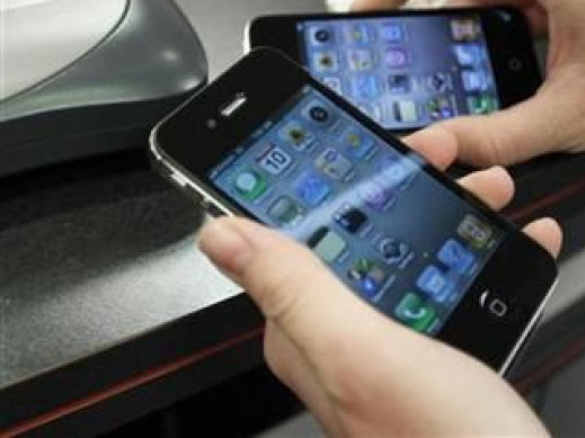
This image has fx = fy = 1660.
Tell me the actual length of the black smartphone at (356, 204). 10.8 cm.
How far away from the viewer does the black smartphone at (356, 204) sit? 44.0 cm.
